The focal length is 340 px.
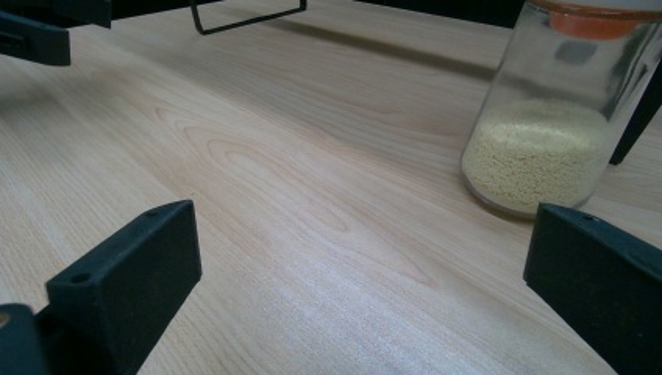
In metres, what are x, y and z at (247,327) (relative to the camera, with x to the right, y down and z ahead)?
(-0.031, 0.053, 0.128)

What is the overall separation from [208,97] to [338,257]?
0.203 m

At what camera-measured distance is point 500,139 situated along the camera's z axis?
16.6 cm

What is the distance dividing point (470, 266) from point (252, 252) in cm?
10.1

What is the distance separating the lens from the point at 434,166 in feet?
0.717

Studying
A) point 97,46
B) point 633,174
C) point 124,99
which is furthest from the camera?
point 97,46

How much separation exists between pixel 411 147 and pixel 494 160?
0.072 metres

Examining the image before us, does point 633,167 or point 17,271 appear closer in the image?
point 17,271

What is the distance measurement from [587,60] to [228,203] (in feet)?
0.586

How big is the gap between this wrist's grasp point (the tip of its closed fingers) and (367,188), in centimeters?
8.7

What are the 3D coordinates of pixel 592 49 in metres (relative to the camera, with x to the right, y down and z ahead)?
(0.107, -0.057, 0.136)

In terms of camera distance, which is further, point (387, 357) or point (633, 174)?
point (633, 174)

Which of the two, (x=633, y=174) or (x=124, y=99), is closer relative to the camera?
(x=633, y=174)

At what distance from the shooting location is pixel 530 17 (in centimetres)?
14.7

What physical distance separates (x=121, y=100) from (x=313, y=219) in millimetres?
214

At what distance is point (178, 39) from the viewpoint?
1.380 feet

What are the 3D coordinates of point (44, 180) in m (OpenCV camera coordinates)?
(-0.164, -0.005, 0.194)

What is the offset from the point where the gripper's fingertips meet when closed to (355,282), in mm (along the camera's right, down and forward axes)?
(2, 32, 34)

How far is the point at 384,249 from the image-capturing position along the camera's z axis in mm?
162

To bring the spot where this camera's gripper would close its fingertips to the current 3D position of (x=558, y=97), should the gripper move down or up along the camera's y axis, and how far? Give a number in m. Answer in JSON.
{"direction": "up", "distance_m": 0.049}

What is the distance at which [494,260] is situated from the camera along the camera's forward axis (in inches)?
6.27

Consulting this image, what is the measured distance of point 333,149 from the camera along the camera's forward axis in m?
0.232

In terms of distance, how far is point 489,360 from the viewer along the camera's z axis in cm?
12.2

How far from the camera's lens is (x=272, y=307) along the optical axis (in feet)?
0.444

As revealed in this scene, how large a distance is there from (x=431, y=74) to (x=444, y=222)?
23.1 centimetres

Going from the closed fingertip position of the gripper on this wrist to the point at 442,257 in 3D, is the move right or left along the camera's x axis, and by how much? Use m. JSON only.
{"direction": "right", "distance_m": 0.044}

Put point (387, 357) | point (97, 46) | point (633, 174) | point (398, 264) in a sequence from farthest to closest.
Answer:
1. point (97, 46)
2. point (633, 174)
3. point (398, 264)
4. point (387, 357)
